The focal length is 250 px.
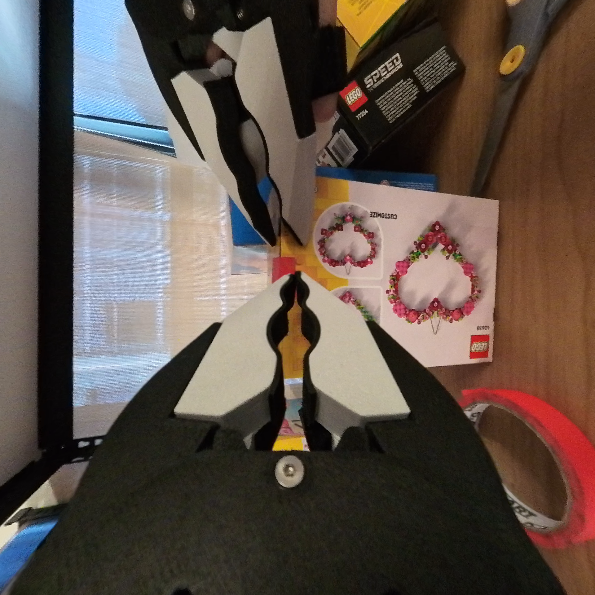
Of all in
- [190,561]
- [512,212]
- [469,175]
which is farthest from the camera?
[469,175]

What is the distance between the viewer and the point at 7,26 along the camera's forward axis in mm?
438

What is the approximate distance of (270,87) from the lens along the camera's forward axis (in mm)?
108

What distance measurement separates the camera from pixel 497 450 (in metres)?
0.21

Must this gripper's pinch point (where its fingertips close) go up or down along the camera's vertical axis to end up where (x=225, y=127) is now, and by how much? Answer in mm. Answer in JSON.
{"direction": "up", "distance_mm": 78}

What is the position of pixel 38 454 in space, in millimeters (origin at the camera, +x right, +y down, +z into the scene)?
(-528, 319, 508)

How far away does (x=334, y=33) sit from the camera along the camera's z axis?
0.358ft

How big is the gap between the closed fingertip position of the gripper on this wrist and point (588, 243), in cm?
18.8

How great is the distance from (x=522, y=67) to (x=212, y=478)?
0.31 m

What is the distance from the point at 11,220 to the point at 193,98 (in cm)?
55.9

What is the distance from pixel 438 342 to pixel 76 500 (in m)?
0.22

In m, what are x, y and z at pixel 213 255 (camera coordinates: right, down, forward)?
(-0.214, -0.108, 0.638)

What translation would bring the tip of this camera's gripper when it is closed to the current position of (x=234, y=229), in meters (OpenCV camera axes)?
(-0.055, -0.046, 0.067)

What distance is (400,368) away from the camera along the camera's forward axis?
0.08 m

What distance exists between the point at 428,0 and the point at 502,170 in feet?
0.70

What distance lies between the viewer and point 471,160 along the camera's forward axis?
23.9 centimetres

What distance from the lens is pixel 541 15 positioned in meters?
0.17

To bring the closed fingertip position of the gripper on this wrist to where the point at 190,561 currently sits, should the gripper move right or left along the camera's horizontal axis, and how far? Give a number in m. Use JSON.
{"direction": "left", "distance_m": 0.016}

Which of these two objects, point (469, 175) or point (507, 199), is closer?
point (507, 199)

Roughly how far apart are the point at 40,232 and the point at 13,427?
1.229 feet

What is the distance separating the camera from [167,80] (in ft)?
0.43

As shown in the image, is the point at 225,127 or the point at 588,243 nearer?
the point at 225,127

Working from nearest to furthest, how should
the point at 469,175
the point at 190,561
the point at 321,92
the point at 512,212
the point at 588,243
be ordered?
the point at 190,561
the point at 321,92
the point at 588,243
the point at 512,212
the point at 469,175

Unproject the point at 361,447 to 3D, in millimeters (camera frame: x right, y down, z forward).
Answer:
(15, 34, 57)

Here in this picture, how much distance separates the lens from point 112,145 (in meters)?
0.56

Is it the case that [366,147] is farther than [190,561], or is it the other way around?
[366,147]

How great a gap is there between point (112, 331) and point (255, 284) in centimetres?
33.6
